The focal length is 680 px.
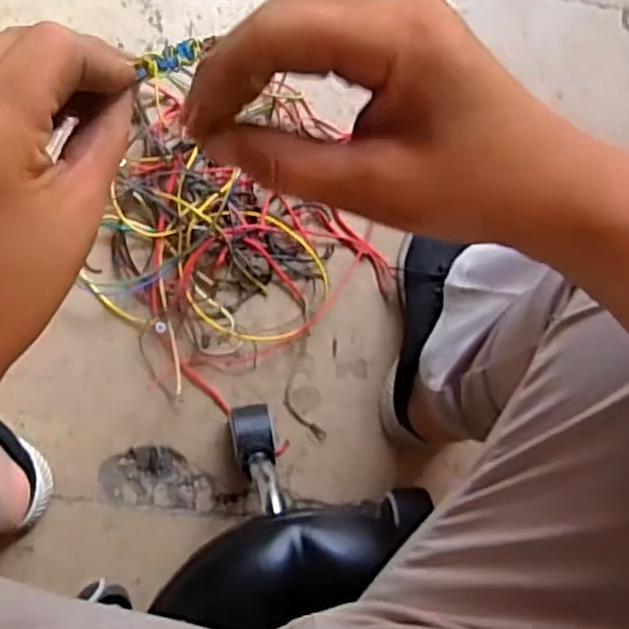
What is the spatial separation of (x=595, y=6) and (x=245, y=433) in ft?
2.033

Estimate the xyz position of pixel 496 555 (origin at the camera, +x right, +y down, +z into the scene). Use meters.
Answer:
(0.095, 0.125, 0.426)

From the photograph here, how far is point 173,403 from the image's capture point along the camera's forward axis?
2.227 ft

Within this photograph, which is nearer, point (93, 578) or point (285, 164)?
point (285, 164)

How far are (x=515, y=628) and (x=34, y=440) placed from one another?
1.480ft

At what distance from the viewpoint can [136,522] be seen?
699 mm

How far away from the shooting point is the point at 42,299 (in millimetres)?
212

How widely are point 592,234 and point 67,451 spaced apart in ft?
1.884

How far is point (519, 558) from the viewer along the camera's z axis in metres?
0.417

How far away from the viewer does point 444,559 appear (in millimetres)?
449

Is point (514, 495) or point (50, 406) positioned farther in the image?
point (50, 406)

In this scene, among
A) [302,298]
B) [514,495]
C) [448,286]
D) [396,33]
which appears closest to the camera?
[396,33]

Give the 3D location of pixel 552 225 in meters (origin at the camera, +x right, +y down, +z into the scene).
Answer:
(0.073, -0.030, 0.224)

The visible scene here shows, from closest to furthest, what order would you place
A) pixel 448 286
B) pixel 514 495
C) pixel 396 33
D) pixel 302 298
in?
pixel 396 33 → pixel 514 495 → pixel 448 286 → pixel 302 298

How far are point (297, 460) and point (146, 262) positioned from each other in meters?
0.250

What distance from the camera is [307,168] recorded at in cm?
20.9

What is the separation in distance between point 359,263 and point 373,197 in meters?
0.515

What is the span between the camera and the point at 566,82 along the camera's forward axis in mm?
778

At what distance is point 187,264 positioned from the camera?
26.16 inches

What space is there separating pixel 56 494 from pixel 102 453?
56mm

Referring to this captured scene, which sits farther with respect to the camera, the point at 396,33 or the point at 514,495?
the point at 514,495

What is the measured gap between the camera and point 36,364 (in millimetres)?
661

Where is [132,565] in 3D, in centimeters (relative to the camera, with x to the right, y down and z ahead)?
(-18.2, 23.5, 70.0)
